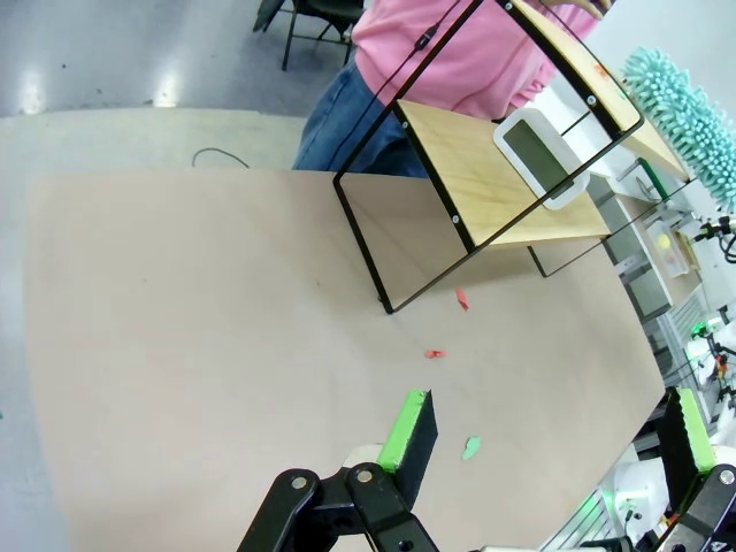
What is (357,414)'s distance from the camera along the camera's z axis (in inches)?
17.61

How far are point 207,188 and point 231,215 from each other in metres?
0.051

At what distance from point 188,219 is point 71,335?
20.0 cm

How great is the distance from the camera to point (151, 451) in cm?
31.0

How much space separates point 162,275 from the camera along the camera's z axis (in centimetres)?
40.1

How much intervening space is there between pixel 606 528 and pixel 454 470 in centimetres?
52.1

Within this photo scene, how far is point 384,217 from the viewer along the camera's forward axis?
582mm

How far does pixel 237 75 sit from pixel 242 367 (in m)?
1.561

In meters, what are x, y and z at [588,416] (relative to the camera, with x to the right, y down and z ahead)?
(0.362, 0.204, 0.626)

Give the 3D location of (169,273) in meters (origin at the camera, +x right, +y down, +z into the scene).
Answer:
(-0.223, -0.026, 0.410)

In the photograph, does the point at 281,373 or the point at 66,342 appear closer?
the point at 66,342

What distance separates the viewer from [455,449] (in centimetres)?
47.3

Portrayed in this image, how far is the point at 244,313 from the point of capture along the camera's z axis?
440 mm

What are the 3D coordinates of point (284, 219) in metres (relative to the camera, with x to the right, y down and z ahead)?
(-0.121, -0.103, 0.530)

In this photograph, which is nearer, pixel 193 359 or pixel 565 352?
pixel 193 359

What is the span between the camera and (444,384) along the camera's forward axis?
0.511 metres

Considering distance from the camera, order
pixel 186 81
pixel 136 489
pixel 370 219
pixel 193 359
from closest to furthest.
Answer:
1. pixel 136 489
2. pixel 193 359
3. pixel 370 219
4. pixel 186 81

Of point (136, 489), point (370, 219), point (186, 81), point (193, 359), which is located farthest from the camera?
point (186, 81)

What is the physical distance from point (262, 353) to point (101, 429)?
0.189 meters

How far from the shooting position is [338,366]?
470 mm

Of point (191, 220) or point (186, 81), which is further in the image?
point (186, 81)

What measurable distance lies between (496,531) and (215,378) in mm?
378

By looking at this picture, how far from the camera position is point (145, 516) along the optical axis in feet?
0.901
